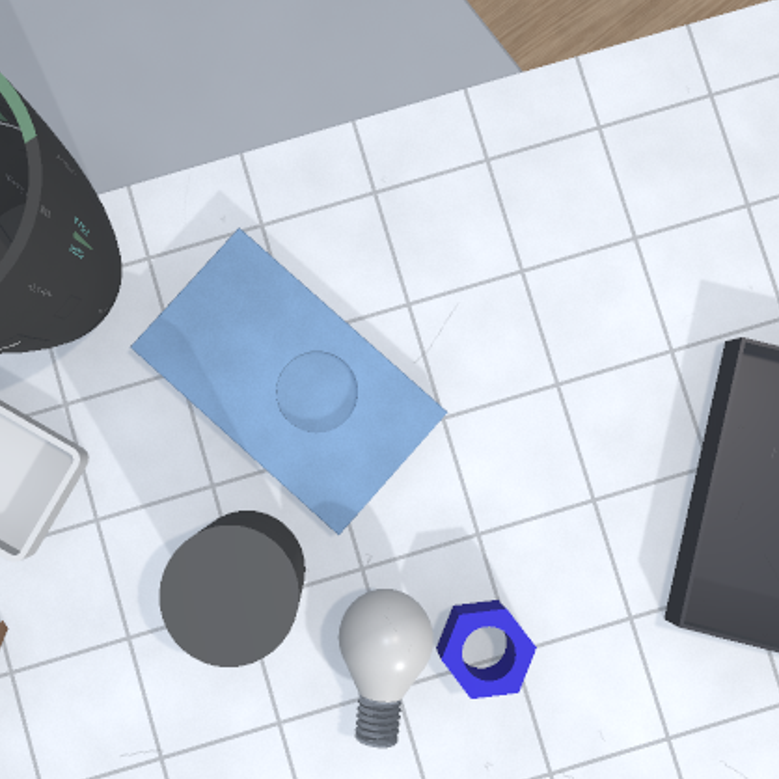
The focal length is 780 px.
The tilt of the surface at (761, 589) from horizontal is 0 degrees.
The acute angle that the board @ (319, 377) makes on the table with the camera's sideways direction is 42 degrees.
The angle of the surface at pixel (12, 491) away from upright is 90 degrees.
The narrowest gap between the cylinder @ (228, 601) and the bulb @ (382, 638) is 1.8 centimeters.
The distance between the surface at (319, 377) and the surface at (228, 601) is 9.7 centimeters.
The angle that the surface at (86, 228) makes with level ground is 87 degrees.
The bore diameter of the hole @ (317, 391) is 3.3 centimeters.
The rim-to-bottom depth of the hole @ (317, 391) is 0.3 centimeters.
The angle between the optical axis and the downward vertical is 5 degrees.
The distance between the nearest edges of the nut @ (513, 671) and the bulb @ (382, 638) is 0.5 centimeters.
